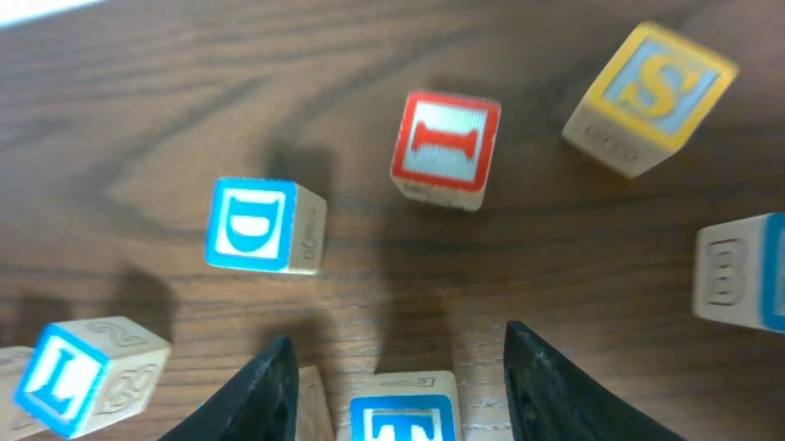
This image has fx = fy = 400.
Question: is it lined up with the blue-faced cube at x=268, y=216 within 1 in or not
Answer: nope

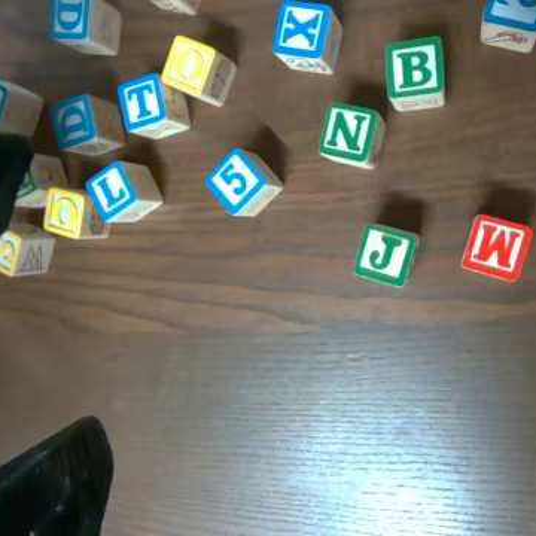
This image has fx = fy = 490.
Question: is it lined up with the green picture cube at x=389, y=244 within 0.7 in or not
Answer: nope

